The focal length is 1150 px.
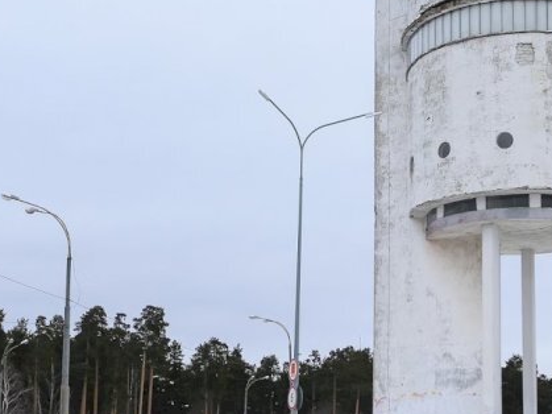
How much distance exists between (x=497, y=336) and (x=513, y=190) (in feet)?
22.5

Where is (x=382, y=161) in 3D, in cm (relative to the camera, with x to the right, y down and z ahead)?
(564, -241, 6085)

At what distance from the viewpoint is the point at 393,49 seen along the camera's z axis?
62012mm

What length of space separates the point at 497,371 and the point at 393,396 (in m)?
7.81

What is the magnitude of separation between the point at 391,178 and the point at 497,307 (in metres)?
10.4

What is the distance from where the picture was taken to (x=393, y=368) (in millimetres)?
59069

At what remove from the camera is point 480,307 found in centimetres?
5798

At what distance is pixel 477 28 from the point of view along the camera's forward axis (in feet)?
180

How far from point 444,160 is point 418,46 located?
6862 millimetres

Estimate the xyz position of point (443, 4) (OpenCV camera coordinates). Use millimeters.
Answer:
(8204, -9924, 56421)

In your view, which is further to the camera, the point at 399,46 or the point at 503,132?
the point at 399,46

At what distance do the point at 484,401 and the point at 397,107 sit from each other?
55.2 ft

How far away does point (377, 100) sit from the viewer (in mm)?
62166

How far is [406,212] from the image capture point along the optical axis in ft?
195

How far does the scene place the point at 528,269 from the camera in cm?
5929

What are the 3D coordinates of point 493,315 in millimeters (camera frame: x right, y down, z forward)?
(10076, 5040, 52924)

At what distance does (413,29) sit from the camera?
58.4 metres

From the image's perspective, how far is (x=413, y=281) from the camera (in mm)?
58851

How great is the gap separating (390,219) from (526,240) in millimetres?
7184
